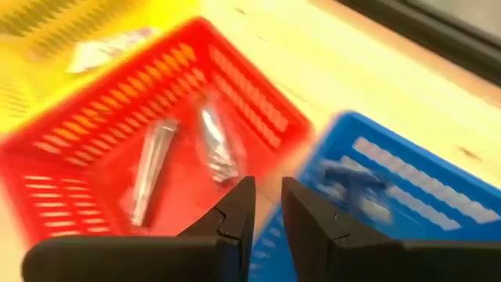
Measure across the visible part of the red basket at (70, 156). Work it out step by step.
True span ≈ 15.0 cm
Edges: (25, 228), (263, 76)
Span in pixels = sqrt((263 - 25)^2 + (228 - 76)^2) = 282 px
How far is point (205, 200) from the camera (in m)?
0.18
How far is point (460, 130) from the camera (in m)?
0.19
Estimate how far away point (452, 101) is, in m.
0.20
